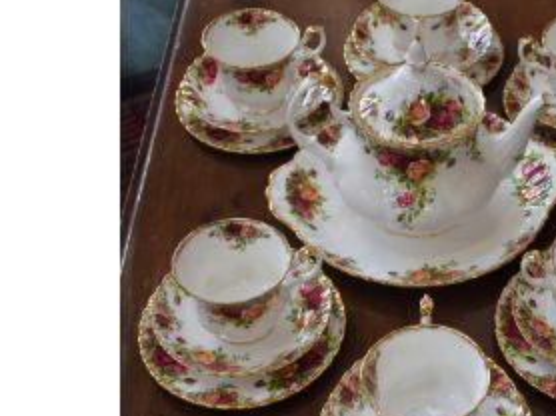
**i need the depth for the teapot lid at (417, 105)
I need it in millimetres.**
1176 millimetres

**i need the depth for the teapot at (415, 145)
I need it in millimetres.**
1169 millimetres

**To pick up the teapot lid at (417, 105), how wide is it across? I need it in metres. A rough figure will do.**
0.11 metres

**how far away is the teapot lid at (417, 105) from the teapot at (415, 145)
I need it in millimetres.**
34 millimetres

